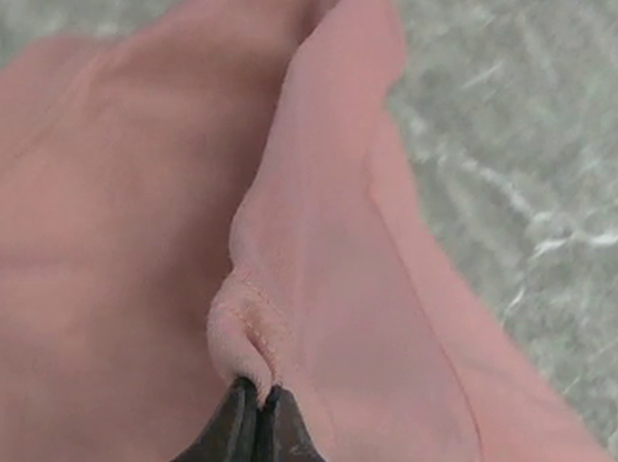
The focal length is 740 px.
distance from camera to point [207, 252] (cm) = 30.1
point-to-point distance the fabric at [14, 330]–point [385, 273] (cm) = 15.2
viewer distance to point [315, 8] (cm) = 32.3
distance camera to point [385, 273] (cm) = 32.1
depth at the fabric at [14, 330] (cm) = 27.1
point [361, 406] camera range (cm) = 29.6
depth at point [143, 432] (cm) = 28.5
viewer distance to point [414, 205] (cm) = 34.7
